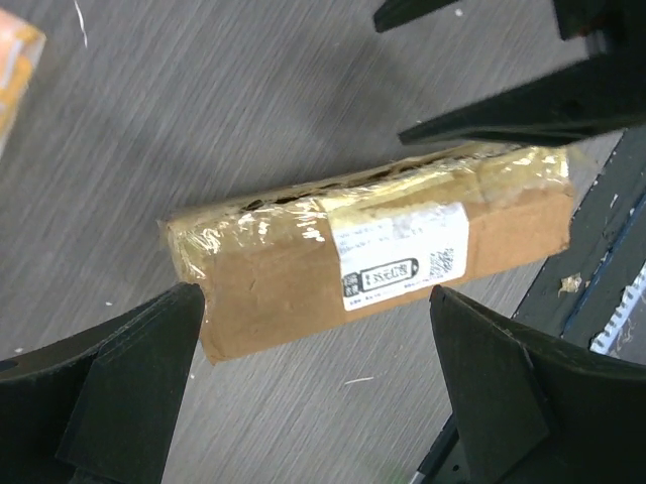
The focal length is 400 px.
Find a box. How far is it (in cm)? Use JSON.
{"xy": [295, 262], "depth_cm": 19.1}
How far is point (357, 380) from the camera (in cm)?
31.0
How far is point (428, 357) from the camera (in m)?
0.326
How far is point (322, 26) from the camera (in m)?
0.252
